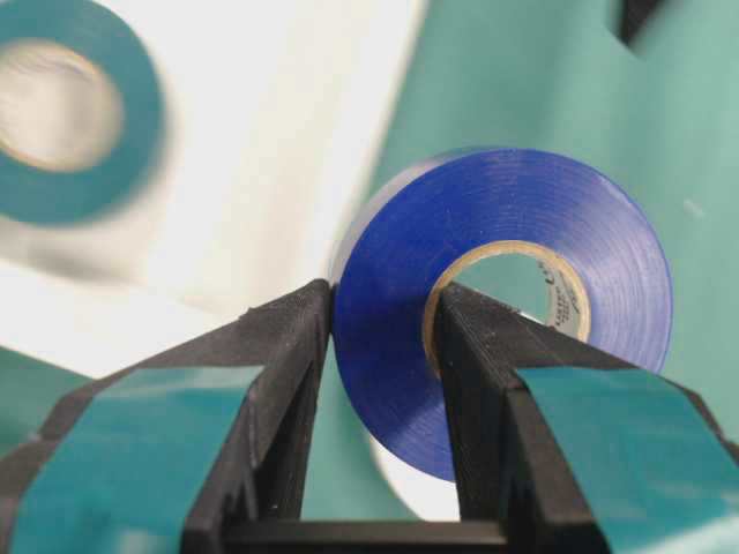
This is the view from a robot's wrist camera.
Of the two, the spot at 601,99 and the spot at 72,68, the one nearest the camera is the spot at 72,68.
The depth at the spot at 253,392 is 0.087 meters.
In camera coordinates, the spot at 223,299 has a depth of 0.243 meters.
By my estimate, the spot at 520,223 is 0.136 meters from the camera.
When the spot at 310,472 and the spot at 89,401 are compared by camera distance, the farther is the spot at 310,472.
The actual distance between the spot at 223,299 and the spot at 253,392 is close to 0.159 meters.
